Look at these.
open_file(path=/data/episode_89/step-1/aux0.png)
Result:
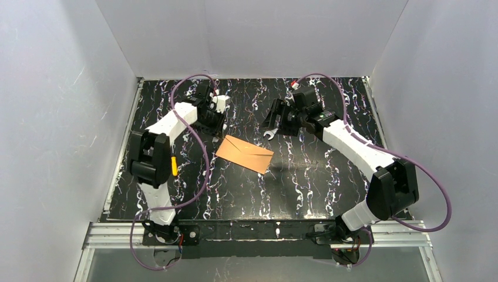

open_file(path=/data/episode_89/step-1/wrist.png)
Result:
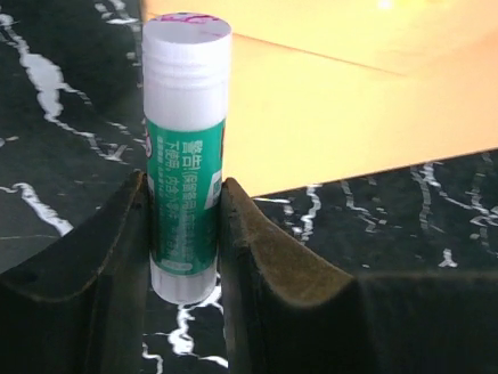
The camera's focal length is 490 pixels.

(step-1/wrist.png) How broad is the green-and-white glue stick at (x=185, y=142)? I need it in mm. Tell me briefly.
Close to 18 millimetres.

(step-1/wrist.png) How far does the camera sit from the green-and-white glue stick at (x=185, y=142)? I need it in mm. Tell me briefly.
111 millimetres or so.

